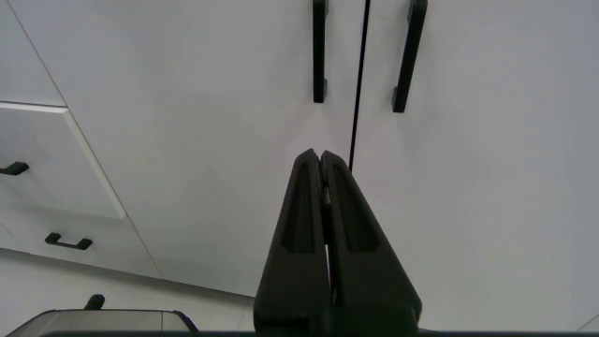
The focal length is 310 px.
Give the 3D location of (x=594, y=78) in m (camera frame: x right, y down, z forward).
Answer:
(0.270, -0.083, 0.275)

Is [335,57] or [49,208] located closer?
[335,57]

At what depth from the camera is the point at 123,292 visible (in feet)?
2.402

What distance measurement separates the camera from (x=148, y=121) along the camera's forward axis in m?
0.408

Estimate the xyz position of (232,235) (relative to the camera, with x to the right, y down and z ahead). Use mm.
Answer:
(-113, 115, 532)

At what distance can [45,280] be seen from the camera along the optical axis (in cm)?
77.3

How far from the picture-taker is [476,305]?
52.3cm

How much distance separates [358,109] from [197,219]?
0.338 metres

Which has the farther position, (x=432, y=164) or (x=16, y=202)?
(x=16, y=202)

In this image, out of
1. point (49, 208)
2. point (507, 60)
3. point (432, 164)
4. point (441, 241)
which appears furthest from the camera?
point (49, 208)

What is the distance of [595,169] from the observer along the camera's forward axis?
12.98 inches

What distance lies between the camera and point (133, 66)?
14.13 inches

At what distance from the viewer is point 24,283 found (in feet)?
2.534

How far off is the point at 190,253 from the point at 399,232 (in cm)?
39.9

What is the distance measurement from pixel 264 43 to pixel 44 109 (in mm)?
350

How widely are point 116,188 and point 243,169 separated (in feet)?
0.835

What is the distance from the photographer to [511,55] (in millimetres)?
276
